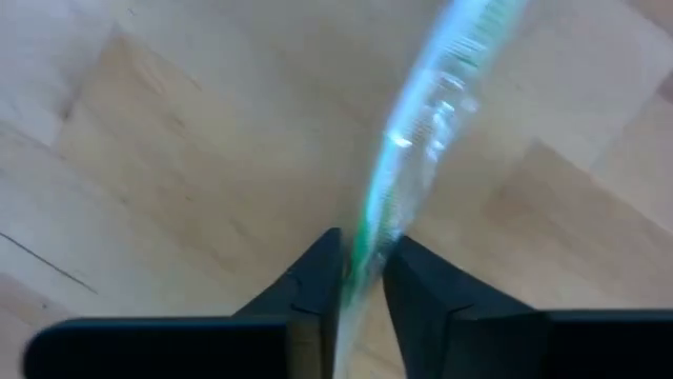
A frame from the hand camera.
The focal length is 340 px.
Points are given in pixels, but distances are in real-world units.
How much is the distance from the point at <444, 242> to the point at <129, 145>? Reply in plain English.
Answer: roughly 10.5cm
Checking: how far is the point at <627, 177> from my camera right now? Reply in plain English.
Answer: Roughly 10.7cm from the viewpoint.
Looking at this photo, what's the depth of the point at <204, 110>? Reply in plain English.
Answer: Depth: 10.6cm.
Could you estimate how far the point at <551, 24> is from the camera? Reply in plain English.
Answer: 10.1cm from the camera.
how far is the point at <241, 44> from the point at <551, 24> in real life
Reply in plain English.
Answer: Roughly 9.3cm.
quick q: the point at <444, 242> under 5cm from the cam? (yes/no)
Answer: no
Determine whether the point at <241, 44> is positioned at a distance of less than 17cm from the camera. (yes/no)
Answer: yes
